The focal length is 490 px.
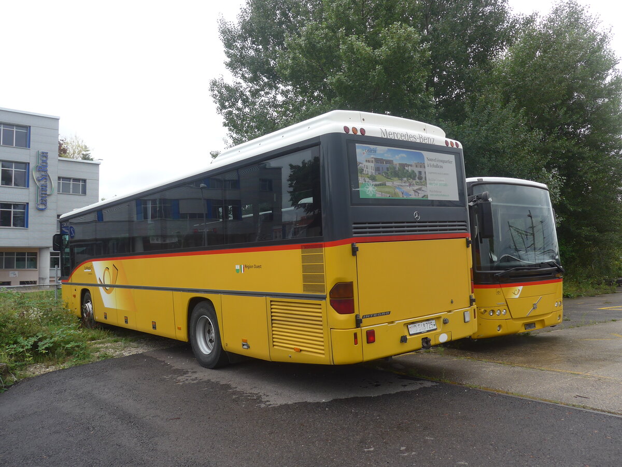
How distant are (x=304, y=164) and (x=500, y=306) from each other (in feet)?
13.9

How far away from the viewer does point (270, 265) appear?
6188mm

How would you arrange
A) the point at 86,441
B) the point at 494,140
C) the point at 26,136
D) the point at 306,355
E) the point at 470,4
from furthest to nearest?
the point at 26,136 > the point at 470,4 > the point at 494,140 > the point at 306,355 > the point at 86,441

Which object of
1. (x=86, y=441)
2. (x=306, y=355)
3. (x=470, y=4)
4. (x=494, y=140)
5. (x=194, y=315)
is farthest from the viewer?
(x=470, y=4)

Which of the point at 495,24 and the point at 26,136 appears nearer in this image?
the point at 495,24

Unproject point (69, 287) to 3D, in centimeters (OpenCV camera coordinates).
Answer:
(-652, 145, 1322)

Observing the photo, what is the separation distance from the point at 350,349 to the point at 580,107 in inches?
800

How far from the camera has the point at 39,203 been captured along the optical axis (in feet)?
140

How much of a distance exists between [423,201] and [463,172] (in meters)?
1.13

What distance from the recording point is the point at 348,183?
546 centimetres

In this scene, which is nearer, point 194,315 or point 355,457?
point 355,457

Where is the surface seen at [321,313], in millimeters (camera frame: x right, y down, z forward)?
(119, 892, 5484)

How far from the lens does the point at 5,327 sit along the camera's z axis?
909 cm

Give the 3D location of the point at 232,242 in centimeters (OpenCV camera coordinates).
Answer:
(-110, 13, 688)

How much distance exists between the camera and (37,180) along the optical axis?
42.8 m

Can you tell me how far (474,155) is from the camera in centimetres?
1584

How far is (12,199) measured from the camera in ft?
137

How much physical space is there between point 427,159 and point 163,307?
5.33 metres

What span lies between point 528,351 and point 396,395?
3.68 m

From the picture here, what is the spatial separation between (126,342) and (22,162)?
38739 mm

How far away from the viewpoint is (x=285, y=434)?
4.71 m

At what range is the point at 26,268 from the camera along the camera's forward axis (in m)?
43.5

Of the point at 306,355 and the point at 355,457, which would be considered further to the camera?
the point at 306,355
